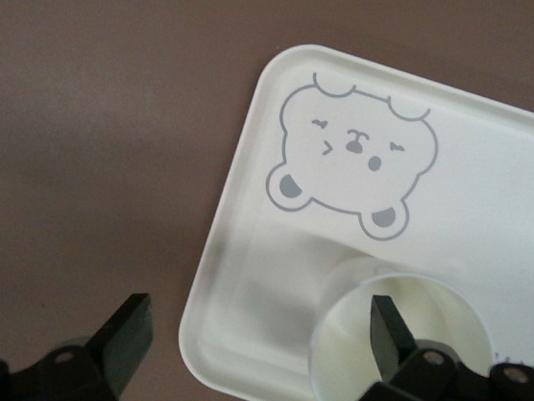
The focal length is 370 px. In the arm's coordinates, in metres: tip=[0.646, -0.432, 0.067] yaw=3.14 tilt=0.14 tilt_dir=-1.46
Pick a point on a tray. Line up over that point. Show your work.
Tray: at (365, 158)
Where the gripper would land: (270, 278)
Offset right in the image ≈ 0.062 m
Offset up in the image ≈ 0.074 m
Image right, in the arm's axes = (cos(yaw), sin(yaw)) = (cos(3.14), sin(3.14)) = (-1.000, 0.002)
Image up, in the arm's axes = (-sin(yaw), cos(yaw)) = (-0.002, -1.000)
Move = offset right * image right + offset up * image up = 0.062 * (-1.000, 0.002) + 0.074 * (-0.002, -1.000) = (-0.062, -0.074) m
New position = tip + move = (0.646, -0.432) + (-0.062, -0.074) = (0.584, -0.506) m
Length of the move = sqrt((-0.062)^2 + (-0.074)^2) = 0.097 m
Lined up before moving (within 0.02 m)? 0.097 >= 0.02, so no
